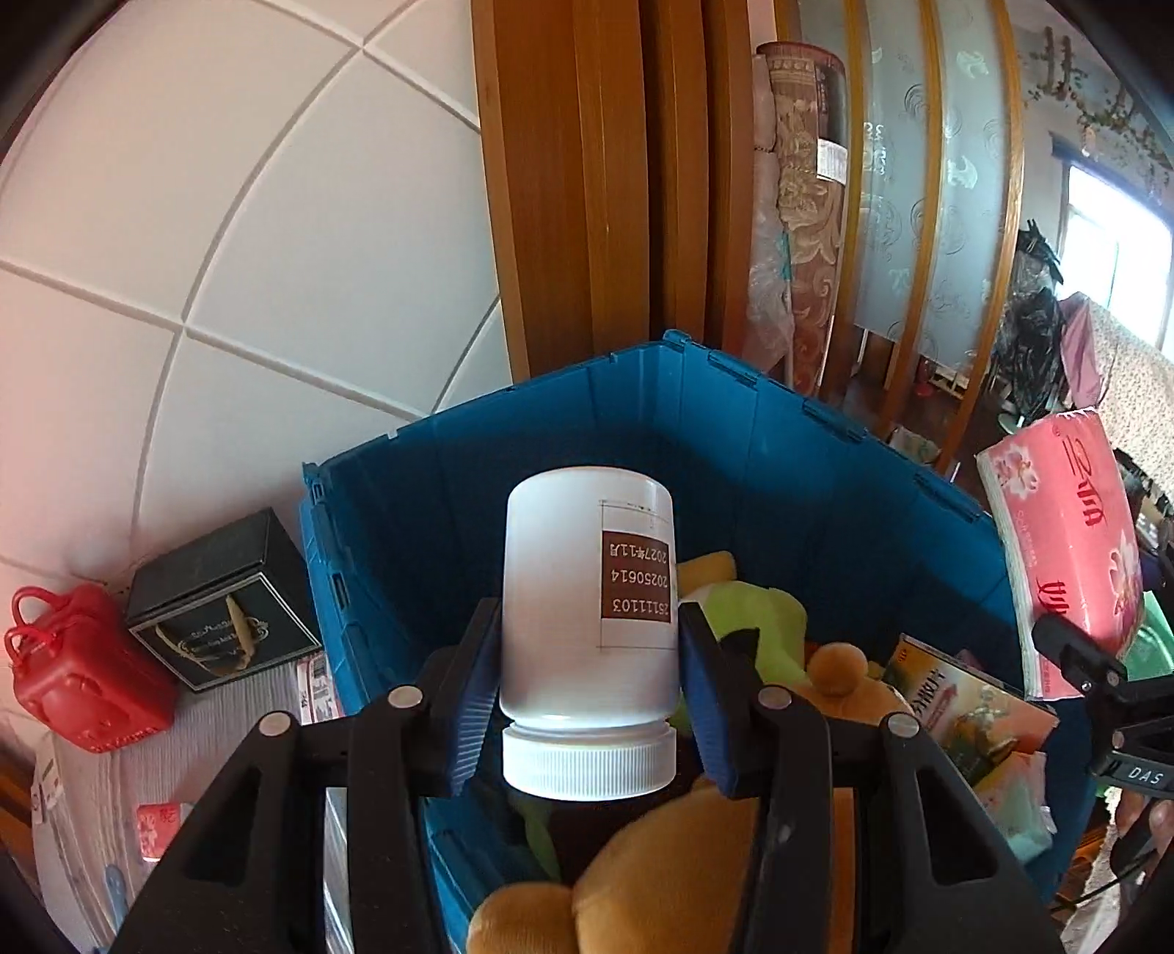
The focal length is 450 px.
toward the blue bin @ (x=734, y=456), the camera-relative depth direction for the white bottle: farther
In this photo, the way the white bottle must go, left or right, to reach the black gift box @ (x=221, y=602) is left.
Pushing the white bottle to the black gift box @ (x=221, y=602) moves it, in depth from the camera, farther
